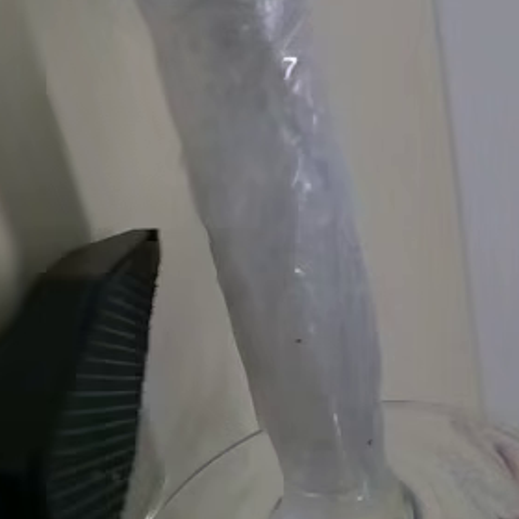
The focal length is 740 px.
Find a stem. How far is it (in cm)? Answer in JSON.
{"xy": [228, 15], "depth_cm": 8.4}
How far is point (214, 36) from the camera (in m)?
0.09
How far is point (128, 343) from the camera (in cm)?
8.2
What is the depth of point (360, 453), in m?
0.10
